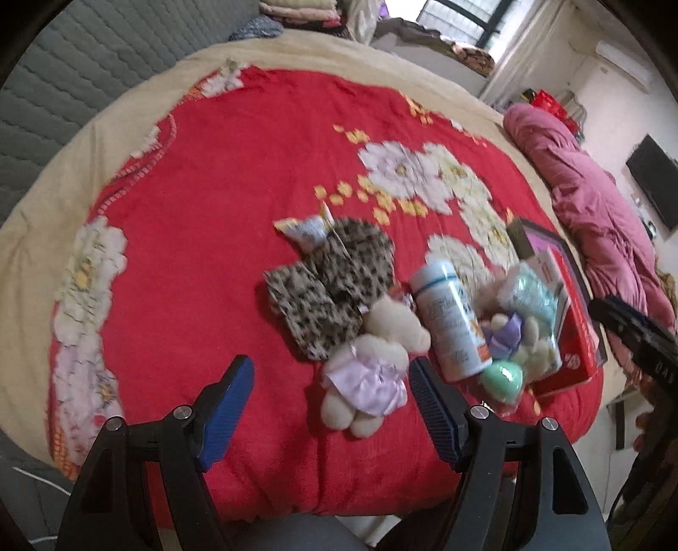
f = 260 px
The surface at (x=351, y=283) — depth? Its depth is about 18 cm.
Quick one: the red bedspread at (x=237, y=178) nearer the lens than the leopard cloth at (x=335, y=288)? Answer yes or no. no
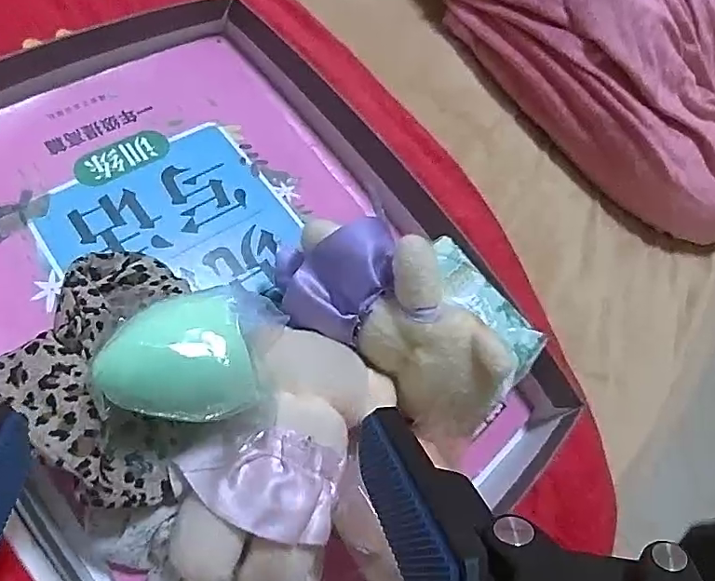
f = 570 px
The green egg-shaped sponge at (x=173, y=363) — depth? Its depth is about 16 cm.
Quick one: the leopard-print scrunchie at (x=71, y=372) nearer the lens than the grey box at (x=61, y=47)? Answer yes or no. yes
